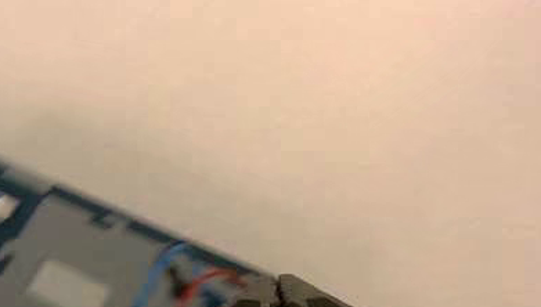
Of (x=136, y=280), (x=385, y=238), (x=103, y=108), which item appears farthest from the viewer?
(x=103, y=108)

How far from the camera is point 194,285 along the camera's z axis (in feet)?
1.139

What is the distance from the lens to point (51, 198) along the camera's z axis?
38.0 cm

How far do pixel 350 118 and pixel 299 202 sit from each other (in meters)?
0.091

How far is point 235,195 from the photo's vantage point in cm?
47.4

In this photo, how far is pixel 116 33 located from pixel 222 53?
0.107 meters

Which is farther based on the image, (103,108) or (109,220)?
(103,108)

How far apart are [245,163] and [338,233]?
9.6 centimetres

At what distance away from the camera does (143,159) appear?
49.4 cm

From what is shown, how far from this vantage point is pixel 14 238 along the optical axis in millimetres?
366

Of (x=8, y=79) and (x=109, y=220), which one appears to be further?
(x=8, y=79)

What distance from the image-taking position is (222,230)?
0.459 meters

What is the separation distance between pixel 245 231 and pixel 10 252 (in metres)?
0.174

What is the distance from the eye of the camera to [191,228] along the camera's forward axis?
0.460 meters

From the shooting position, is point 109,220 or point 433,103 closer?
point 109,220

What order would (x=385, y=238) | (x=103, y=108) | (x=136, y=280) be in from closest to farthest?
(x=136, y=280)
(x=385, y=238)
(x=103, y=108)

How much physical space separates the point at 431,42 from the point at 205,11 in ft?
0.700

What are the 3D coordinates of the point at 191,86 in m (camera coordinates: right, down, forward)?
(-0.072, -0.060, 0.533)

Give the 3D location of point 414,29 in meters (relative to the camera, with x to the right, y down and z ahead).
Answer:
(0.131, -0.113, 0.557)

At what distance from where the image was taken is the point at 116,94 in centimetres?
53.1

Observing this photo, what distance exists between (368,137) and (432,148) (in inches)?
2.05

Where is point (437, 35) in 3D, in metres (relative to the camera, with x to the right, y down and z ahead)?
(0.152, -0.107, 0.552)

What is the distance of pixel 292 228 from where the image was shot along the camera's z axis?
45.7cm
